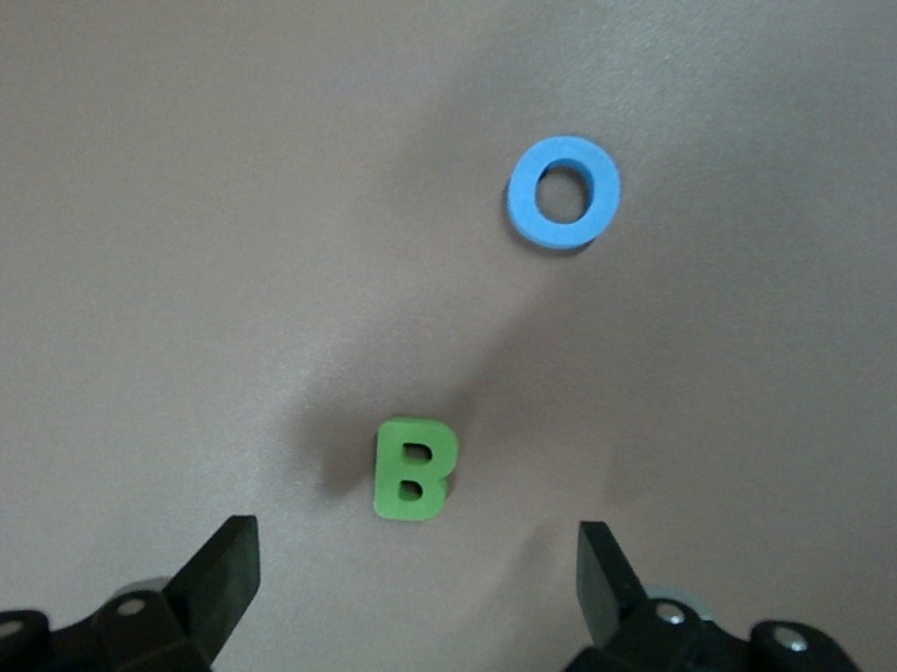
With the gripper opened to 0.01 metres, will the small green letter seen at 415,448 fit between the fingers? no
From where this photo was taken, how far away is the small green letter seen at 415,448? 0.17 metres
